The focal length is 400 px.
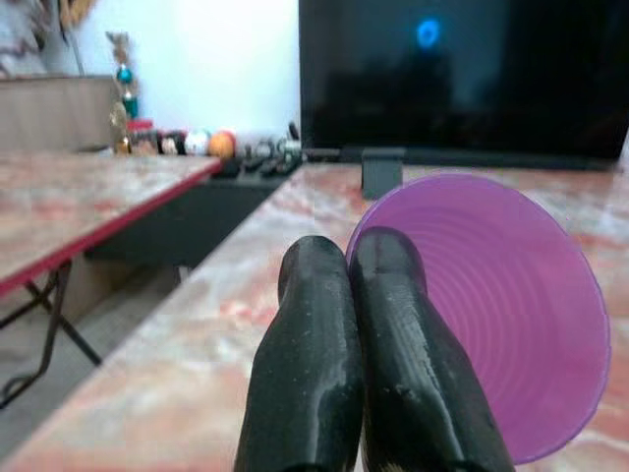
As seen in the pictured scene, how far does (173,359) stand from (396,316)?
0.270 meters

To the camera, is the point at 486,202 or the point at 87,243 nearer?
the point at 486,202

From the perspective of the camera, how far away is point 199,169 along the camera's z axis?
0.874 m

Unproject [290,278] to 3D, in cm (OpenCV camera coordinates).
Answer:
(-0.5, 0.8, 8.4)

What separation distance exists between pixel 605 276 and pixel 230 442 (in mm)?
393

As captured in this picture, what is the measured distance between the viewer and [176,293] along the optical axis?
38.6 centimetres

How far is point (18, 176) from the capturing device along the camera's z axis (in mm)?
858

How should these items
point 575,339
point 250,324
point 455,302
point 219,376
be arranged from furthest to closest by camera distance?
1. point 250,324
2. point 219,376
3. point 455,302
4. point 575,339

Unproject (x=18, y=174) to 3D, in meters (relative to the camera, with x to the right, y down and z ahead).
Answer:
(-0.656, -0.142, 0.876)

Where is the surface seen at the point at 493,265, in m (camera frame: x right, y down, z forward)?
(0.059, 0.009, 0.133)

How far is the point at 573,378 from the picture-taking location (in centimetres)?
10.6

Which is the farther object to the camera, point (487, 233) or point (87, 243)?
point (87, 243)

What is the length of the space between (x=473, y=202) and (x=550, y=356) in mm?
50

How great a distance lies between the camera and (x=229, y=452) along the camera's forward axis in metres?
0.223

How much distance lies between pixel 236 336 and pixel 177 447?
0.338 feet

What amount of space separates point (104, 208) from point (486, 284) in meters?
0.637

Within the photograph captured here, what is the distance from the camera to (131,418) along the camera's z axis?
24.6 centimetres

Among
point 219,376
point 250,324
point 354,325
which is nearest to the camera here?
point 354,325

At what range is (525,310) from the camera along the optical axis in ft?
0.416

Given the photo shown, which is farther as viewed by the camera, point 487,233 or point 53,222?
point 53,222

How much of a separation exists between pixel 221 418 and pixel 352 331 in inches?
8.41

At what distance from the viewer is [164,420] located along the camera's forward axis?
0.245 m

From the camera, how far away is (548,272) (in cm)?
12.1
